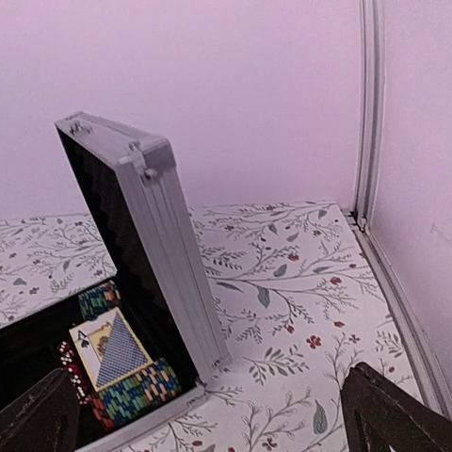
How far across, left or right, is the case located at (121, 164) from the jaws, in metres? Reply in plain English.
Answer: Relative to the jaws, the side-to-side position of the case is 0.040 meters left.
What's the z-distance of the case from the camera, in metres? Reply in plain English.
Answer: The z-distance from the camera to the case is 0.145 meters.
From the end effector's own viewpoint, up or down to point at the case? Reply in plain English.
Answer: Judging by the wrist camera, the tool tip reaches alignment with the case by moving up.
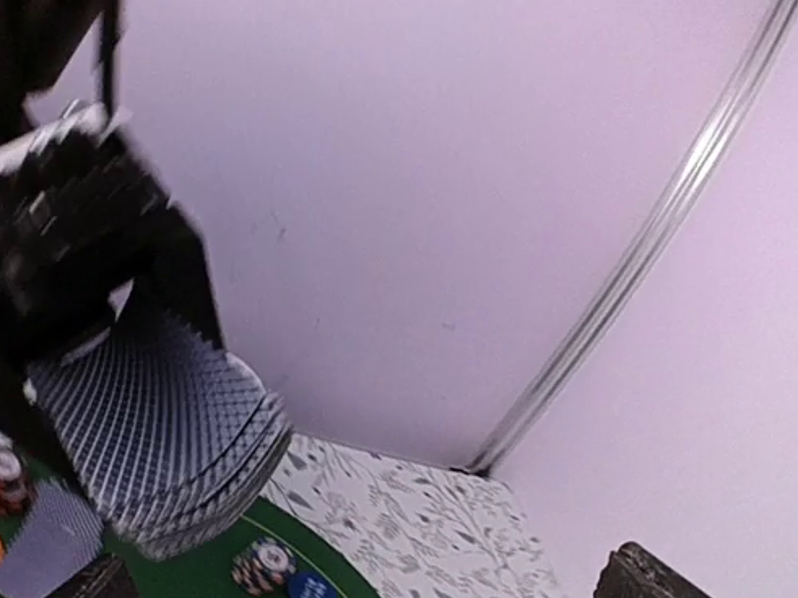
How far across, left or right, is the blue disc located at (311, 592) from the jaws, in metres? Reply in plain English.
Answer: Relative to the jaws, the side-to-side position of the blue disc located at (311, 592) is 0.045 meters left.
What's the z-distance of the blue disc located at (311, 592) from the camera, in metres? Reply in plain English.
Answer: The z-distance from the camera to the blue disc located at (311, 592) is 0.440 meters.
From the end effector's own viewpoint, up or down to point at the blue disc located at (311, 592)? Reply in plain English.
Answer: Judging by the wrist camera, the tool tip reaches alignment with the blue disc located at (311, 592) by moving down.
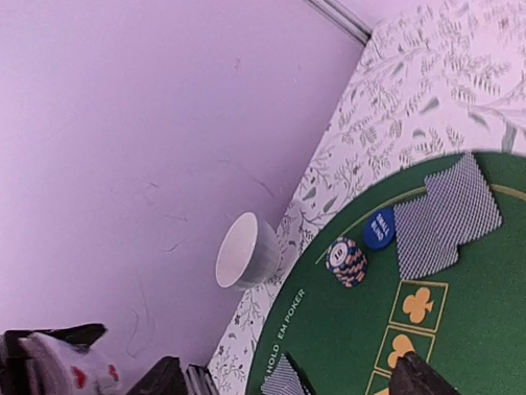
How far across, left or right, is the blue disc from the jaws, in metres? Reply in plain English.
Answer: Relative to the jaws, the side-to-side position of the blue disc is 0.104 meters right.
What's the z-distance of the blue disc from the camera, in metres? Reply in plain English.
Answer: The z-distance from the camera to the blue disc is 0.374 meters.
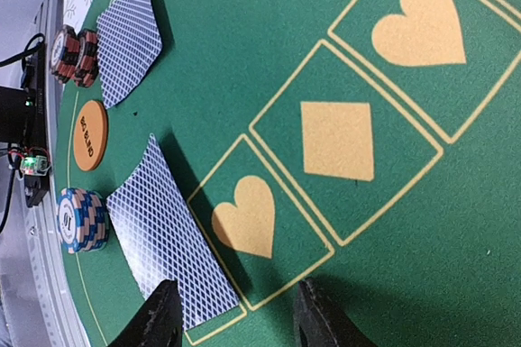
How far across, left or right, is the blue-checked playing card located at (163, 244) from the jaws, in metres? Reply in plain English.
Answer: Relative to the jaws, the side-to-side position of the blue-checked playing card located at (163, 244) is 0.033 meters left.
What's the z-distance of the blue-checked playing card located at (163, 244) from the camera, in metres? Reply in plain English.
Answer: The z-distance from the camera to the blue-checked playing card located at (163, 244) is 0.131 meters.
